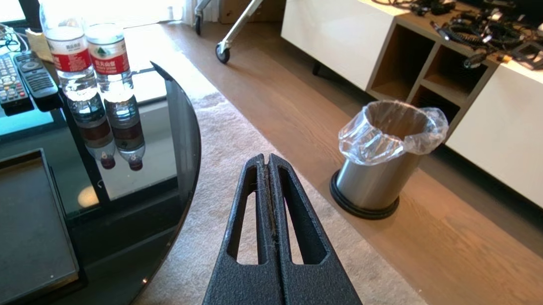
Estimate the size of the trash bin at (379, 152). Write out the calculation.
Real size ≈ 36.2 cm
Edges: (342, 207), (412, 105)
Apparent size = √((412 - 342)² + (207 - 105)²) = 124 px
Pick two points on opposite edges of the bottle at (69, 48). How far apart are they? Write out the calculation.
Real size ≈ 5.9 cm
Edges: (51, 53), (87, 44)
Apparent size = √((87 - 51)² + (53 - 44)²) = 37 px
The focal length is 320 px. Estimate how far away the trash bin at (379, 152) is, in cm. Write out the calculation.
Distance = focal length · real size / apparent size = 320 · 36.2 / 124 = 93.4 cm
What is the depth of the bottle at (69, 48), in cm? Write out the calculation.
Distance = focal length · real size / apparent size = 320 · 5.9 / 37 = 51.0 cm
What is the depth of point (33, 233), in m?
0.374
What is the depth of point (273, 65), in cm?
169.4
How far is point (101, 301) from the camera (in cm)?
34.0
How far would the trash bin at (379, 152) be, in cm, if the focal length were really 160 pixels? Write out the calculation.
Distance = focal length · real size / apparent size = 160 · 36.2 / 124 = 46.7 cm
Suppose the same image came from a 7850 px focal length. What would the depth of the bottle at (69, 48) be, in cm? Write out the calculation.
Distance = focal length · real size / apparent size = 7850 · 5.9 / 37 = 1251.8 cm
